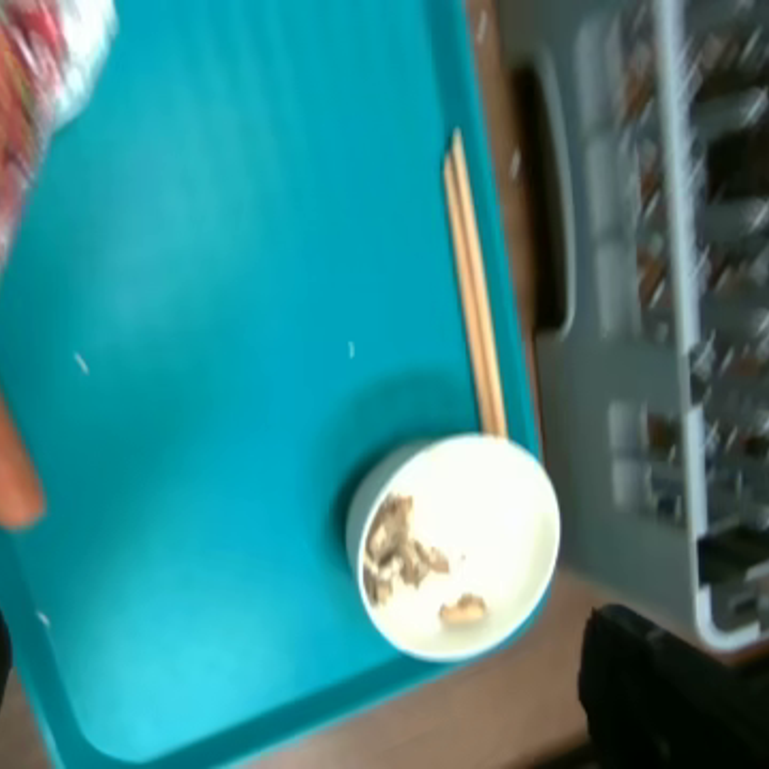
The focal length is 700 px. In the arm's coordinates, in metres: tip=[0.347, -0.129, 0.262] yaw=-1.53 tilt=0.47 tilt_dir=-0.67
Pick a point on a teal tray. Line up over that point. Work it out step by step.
Teal tray: pixel (231, 263)
Going straight down, the gripper lands at: (127, 398)
Gap right in the picture ≈ 0.053 m
Gap up in the picture ≈ 0.068 m
Picture right, in the arm's axes = (cos(yaw), sin(yaw)) = (cos(-1.53), sin(-1.53)) = (0.041, -0.999)
Picture up, in the arm's axes = (-sin(yaw), cos(yaw)) = (0.999, 0.041)
Move = gap right × picture right + gap up × picture up = 0.053 × (0.041, -0.999) + 0.068 × (0.999, 0.041) = (0.070, -0.050) m
Target = tip + move = (0.347, -0.129) + (0.070, -0.050) = (0.417, -0.179) m
Length of the move = √(0.070² + (-0.050)²) = 0.086 m
Already lined up (within 0.02 m)? 0.086 ≥ 0.02, so no
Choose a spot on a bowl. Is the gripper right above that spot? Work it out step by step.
Bowl: pixel (473, 477)
Going straight down, the gripper lands at: (127, 398)
Gap right in the picture ≈ 0.187 m
Gap up in the picture ≈ -0.048 m
Picture right, in the arm's axes = (cos(yaw), sin(yaw)) = (cos(-1.53), sin(-1.53)) = (0.041, -0.999)
Picture up, in the arm's axes = (-sin(yaw), cos(yaw)) = (0.999, 0.041)
Move = gap right × picture right + gap up × picture up = 0.187 × (0.041, -0.999) + (-0.048) × (0.999, 0.041) = (-0.040, -0.189) m
Target = tip + move = (0.347, -0.129) + (-0.040, -0.189) = (0.307, -0.318) m
Length of the move = √((-0.040)² + (-0.189)²) = 0.193 m
Lined up (within 0.02 m)? 0.193 ≥ 0.02, so no
